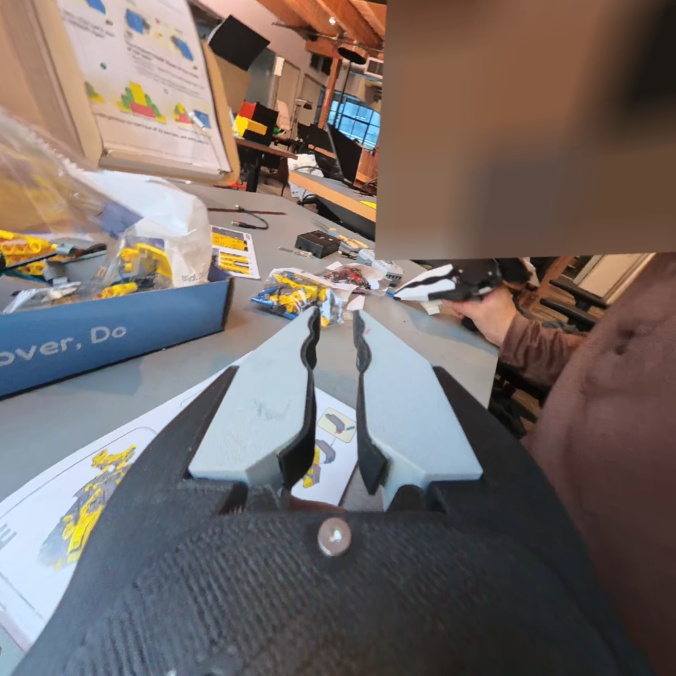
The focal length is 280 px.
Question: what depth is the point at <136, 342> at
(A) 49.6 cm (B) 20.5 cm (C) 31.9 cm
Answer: B

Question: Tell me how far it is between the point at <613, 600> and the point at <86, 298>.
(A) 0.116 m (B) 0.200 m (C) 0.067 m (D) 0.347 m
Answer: D

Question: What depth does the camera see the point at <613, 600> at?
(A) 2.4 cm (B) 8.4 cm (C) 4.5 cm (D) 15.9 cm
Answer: D

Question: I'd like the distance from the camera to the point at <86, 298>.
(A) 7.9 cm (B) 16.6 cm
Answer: B

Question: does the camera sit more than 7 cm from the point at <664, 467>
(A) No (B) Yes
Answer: B

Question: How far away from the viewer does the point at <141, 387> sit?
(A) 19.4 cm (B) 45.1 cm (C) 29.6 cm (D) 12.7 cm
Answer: A

